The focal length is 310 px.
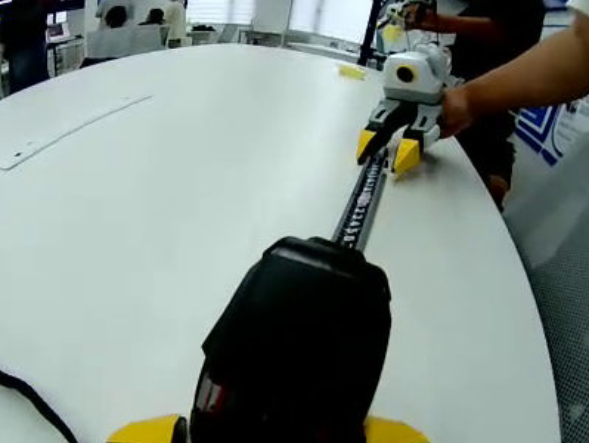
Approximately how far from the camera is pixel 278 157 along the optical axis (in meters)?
0.328

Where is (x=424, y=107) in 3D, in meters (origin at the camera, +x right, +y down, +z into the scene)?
(0.170, -0.157, 0.369)

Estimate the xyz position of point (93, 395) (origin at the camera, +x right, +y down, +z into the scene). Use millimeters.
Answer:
(-92, 75, 103)

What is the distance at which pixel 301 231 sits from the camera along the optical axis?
229 millimetres

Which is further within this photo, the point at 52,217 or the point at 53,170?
the point at 53,170

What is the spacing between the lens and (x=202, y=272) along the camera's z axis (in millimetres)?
178

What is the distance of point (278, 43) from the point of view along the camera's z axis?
468.4 centimetres

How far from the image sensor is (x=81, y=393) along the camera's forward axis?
102 mm

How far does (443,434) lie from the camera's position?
4.67 inches

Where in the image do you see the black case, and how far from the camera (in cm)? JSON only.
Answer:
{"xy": [293, 361], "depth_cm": 6.1}

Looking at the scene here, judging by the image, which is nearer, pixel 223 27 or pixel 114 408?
pixel 114 408

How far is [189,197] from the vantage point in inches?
9.43

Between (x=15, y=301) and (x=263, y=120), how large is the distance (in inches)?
14.55

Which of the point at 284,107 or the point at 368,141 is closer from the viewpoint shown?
the point at 368,141

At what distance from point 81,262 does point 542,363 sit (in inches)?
13.45

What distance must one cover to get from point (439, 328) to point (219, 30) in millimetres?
5852

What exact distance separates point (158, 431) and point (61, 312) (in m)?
0.103

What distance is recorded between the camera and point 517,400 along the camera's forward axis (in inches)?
5.46
